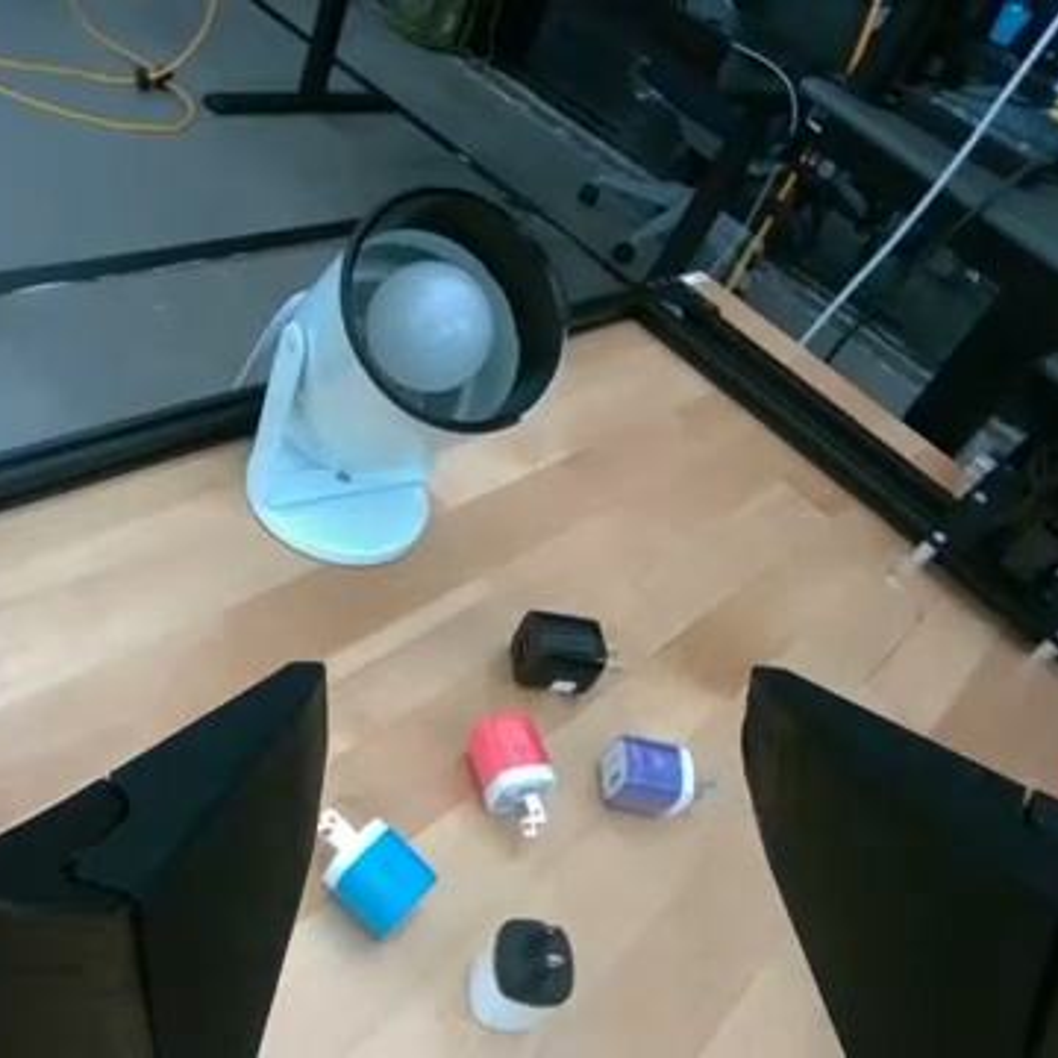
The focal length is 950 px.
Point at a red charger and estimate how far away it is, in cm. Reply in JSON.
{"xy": [509, 759], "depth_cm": 42.6}
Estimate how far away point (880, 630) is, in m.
0.653
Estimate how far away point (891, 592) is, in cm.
69.4
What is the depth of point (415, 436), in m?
0.419
